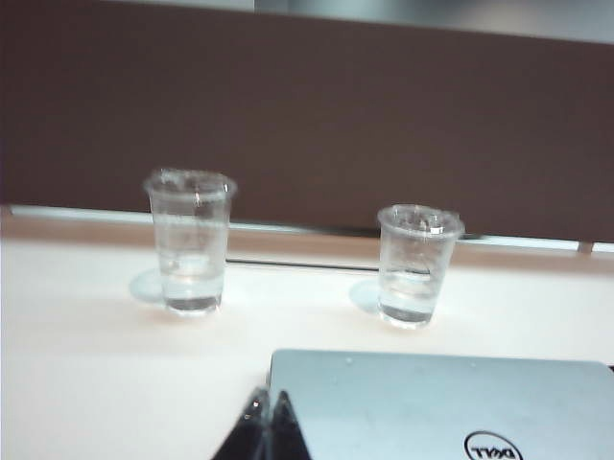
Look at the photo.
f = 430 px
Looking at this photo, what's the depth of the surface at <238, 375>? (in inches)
15.9
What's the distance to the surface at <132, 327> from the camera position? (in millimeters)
463
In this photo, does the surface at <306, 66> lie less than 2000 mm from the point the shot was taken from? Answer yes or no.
Yes.
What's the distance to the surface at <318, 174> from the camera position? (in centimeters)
71.2
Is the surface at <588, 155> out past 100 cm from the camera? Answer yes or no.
No.
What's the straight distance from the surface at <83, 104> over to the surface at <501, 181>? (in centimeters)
66.9
